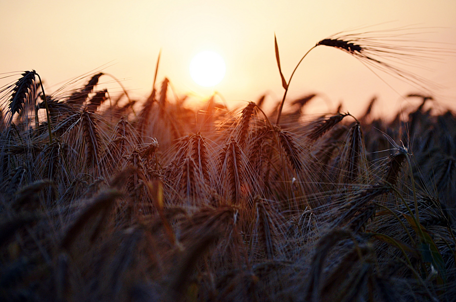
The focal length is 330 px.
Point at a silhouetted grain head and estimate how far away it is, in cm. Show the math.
Position in the image: (354, 153)
Edges: (351, 182), (356, 121)
Size in the image = √((356 − 351)² + (182 − 121)²) = 61 px
Actual size ≈ 10.0 cm
Depth = focal length × actual size / size in the image = 330 × 10.0 / 61 = 54.1 cm
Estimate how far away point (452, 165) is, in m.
0.63
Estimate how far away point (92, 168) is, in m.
0.46
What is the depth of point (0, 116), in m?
0.47
